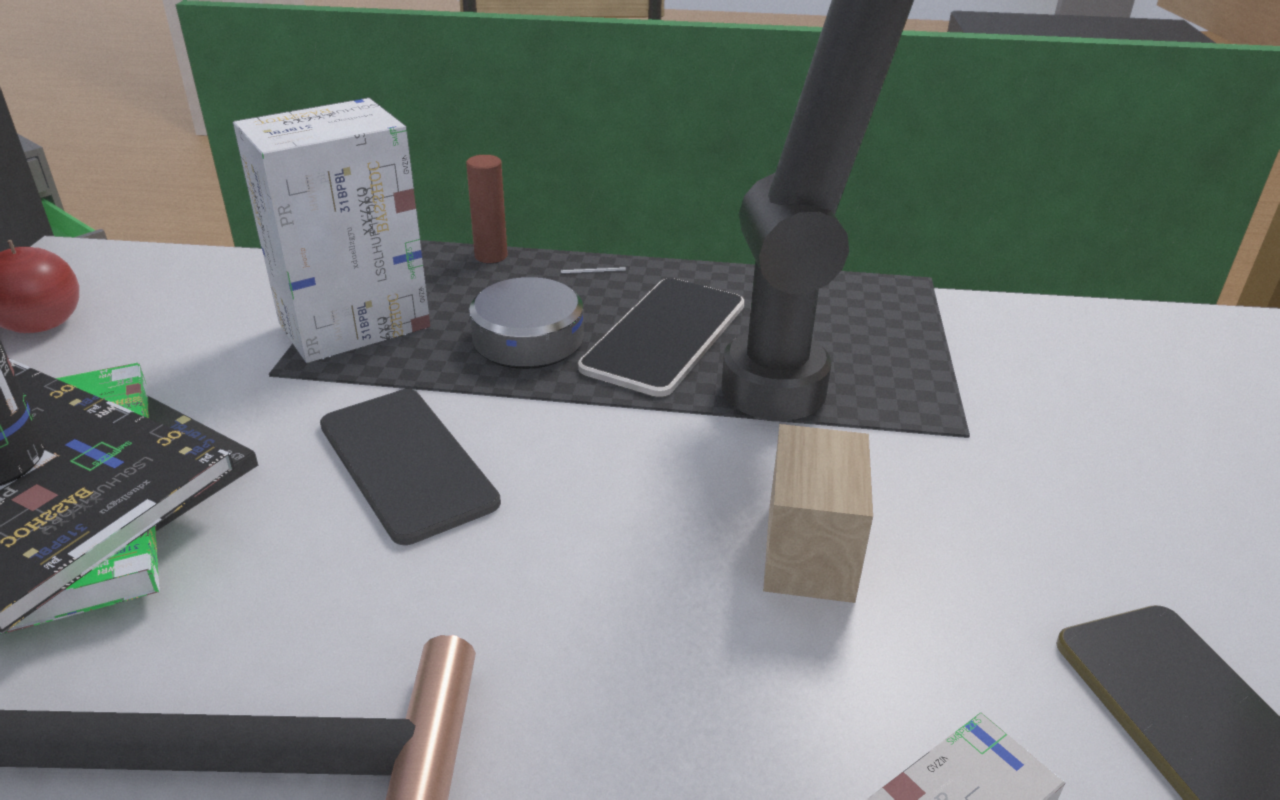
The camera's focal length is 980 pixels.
- the can at [527, 322] depth value: 713 mm
- range to the phone at [662, 337]: 750 mm
- the block at [819, 513] z distance from camera: 513 mm
- range to the point at [1121, 394]: 717 mm
- distance from camera to the point at [509, 607]: 538 mm
- distance from camera to the point at [355, 436]: 647 mm
